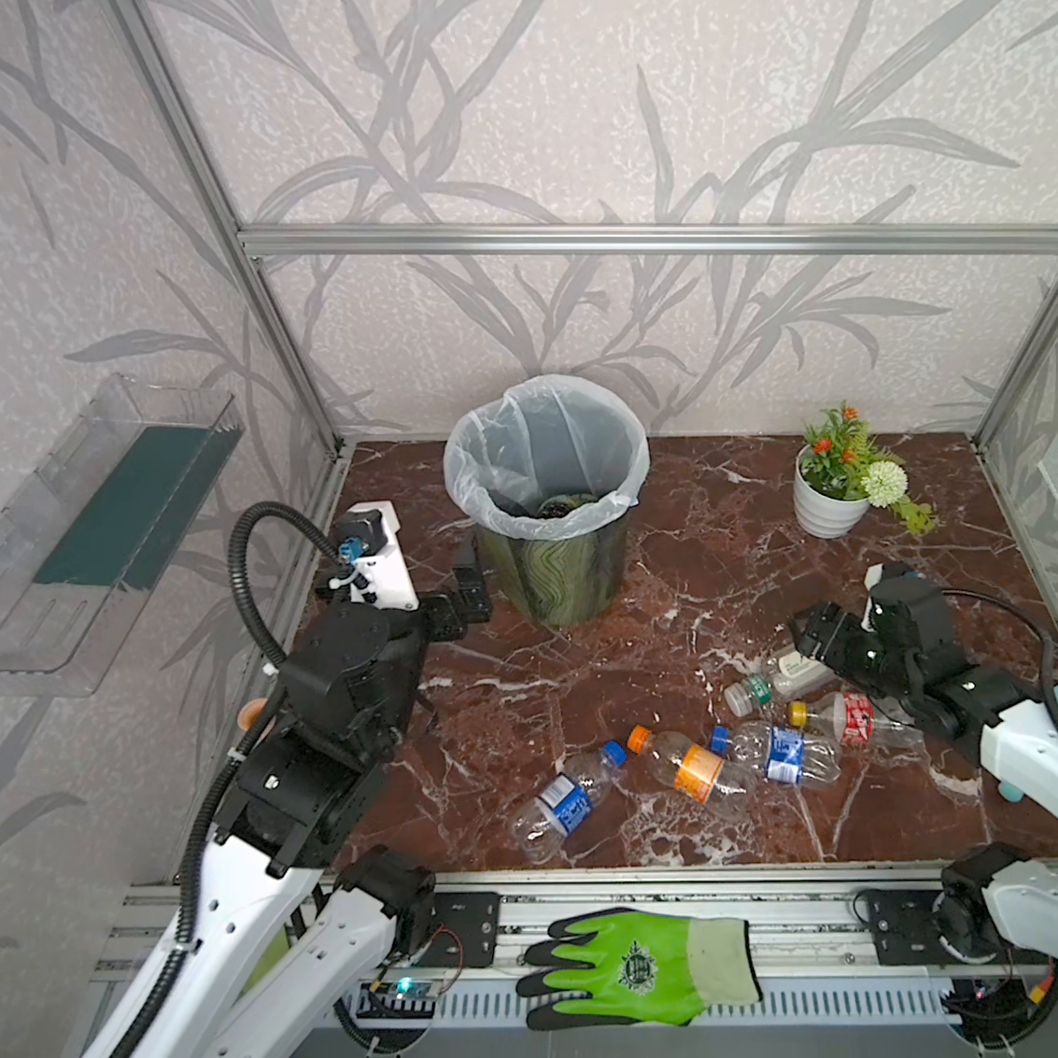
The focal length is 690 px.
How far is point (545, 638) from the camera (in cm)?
98.2
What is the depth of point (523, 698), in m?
0.925
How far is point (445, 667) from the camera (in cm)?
96.0
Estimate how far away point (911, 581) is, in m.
0.676
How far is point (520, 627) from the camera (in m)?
0.996
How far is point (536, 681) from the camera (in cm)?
93.8
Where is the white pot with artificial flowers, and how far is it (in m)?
(842, 469), 0.995 m
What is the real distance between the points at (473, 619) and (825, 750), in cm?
47.1
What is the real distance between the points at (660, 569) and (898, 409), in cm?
54.4
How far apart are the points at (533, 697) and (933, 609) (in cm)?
53.0
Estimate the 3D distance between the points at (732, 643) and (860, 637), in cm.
25.8
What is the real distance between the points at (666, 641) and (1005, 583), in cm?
52.9
